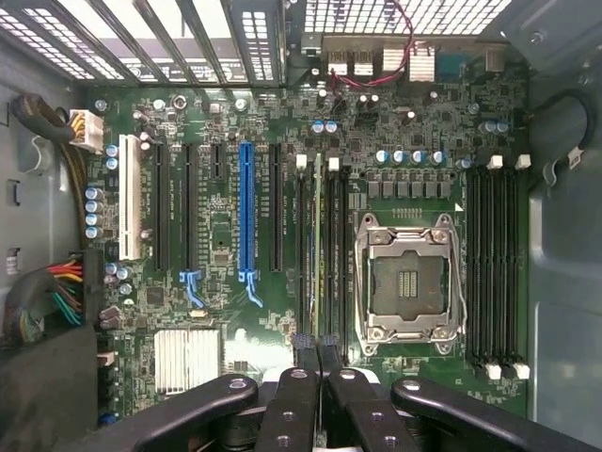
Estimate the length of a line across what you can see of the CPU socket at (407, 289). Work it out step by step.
True size ≈ 8.3 cm
Opposite edges: (406, 227), (409, 342)
Size in the image = sqrt((409 - 406)^2 + (342 - 227)^2) = 115 px
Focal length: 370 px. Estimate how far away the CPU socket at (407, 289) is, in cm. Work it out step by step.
Depth = focal length * true size / size in the image = 370 * 8.3 / 115 = 26.7 cm
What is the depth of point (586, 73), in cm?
21.8
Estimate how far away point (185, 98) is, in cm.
26.8
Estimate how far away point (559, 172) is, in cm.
24.8
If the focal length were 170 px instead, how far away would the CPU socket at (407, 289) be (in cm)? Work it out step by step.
Depth = focal length * true size / size in the image = 170 * 8.3 / 115 = 12.3 cm
